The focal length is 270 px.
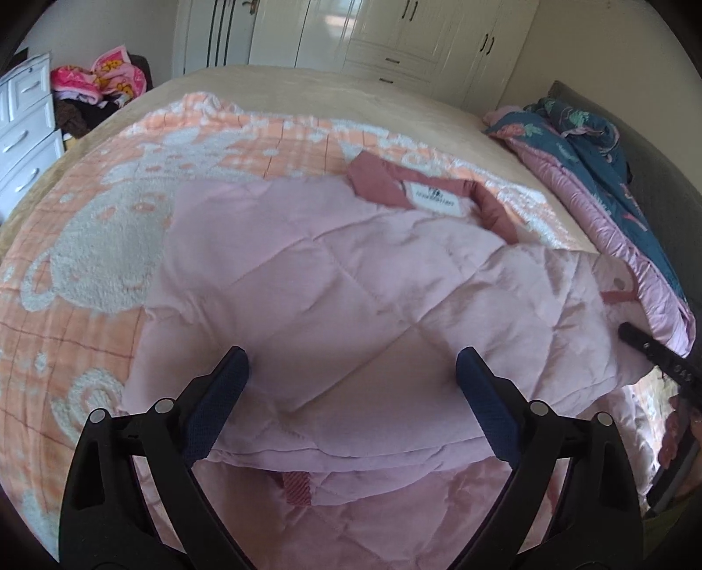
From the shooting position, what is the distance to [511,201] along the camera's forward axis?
0.431m

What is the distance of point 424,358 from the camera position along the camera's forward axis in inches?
4.66

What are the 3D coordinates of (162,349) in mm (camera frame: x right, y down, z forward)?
(-87, 33, 101)

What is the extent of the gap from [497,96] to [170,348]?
3057mm

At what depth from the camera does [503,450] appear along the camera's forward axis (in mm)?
61

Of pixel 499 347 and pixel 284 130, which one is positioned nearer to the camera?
pixel 499 347

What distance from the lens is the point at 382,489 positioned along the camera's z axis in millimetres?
103

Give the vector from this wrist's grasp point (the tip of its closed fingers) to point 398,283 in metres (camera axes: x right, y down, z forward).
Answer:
(0.026, -0.033, 0.013)

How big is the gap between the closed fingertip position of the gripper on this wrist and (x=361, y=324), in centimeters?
1.5

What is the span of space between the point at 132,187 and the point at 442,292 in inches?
13.67

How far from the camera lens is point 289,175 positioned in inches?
12.50

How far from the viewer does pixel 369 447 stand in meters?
0.094

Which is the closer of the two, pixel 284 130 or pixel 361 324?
pixel 361 324

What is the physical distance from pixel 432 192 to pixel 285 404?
30.5 centimetres

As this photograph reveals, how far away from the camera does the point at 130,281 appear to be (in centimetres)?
17.2

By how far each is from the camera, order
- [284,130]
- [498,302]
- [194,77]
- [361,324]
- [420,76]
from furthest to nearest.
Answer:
[420,76] > [194,77] > [284,130] > [498,302] > [361,324]

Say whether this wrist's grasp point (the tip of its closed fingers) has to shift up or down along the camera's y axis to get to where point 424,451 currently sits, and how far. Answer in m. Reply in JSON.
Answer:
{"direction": "down", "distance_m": 0.043}

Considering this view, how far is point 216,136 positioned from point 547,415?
48.2cm

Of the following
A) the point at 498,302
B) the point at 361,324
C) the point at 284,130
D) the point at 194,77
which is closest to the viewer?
the point at 361,324

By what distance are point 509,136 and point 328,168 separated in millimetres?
973

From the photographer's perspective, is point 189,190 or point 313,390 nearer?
point 313,390

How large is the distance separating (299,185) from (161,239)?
0.145 metres

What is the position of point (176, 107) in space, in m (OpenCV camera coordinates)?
(-0.300, -0.295, 0.321)

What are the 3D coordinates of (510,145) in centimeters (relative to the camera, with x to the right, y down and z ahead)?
(67.2, -56.5, 89.5)

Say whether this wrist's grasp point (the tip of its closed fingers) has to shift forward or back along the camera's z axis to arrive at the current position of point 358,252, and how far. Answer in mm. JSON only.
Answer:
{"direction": "forward", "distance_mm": 22}

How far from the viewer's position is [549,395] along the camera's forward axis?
0.110 meters

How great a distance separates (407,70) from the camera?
1806mm
